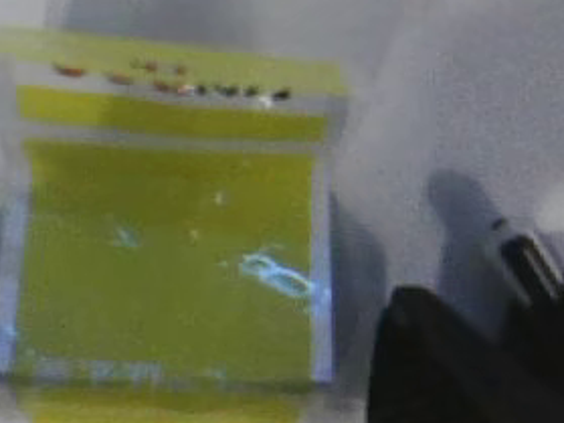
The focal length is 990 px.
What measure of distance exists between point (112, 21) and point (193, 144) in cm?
1.7

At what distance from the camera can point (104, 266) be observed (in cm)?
11.4

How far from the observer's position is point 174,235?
115 mm

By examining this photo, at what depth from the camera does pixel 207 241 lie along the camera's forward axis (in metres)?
0.12

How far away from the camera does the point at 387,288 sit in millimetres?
126

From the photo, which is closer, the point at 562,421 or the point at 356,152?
the point at 562,421

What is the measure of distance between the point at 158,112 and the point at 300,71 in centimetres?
1.9

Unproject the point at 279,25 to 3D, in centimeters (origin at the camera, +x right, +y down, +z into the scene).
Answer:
(0.0, -2.1, 11.2)

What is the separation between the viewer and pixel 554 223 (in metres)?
0.12

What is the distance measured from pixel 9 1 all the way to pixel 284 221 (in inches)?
1.59

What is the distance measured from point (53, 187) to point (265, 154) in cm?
2.5

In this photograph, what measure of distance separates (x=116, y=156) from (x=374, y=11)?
0.110 feet

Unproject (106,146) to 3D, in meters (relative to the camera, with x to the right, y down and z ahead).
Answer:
(-0.019, -0.007, 0.109)

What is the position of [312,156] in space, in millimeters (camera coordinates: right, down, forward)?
(3, -6, 112)

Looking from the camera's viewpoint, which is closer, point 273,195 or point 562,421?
point 562,421

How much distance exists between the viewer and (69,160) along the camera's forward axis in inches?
4.37

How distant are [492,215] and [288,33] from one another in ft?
0.11

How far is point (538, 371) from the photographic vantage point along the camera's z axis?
0.12 meters

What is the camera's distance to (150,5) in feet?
0.36

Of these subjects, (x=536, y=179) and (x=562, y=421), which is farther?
(x=536, y=179)

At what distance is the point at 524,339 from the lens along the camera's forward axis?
122 millimetres
